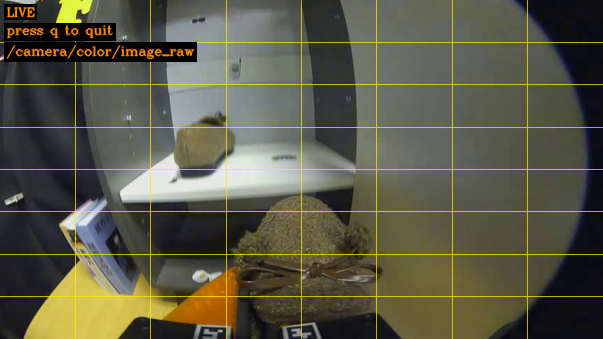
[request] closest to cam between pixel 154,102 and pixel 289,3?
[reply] pixel 154,102
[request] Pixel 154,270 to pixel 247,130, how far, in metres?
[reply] 0.401
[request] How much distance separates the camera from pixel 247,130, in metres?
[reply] 0.522
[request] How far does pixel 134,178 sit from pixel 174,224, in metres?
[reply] 0.206
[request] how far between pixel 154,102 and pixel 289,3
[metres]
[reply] 0.429
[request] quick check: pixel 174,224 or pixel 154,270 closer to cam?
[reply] pixel 154,270
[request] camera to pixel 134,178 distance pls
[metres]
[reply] 0.294
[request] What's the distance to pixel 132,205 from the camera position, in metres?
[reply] 0.280
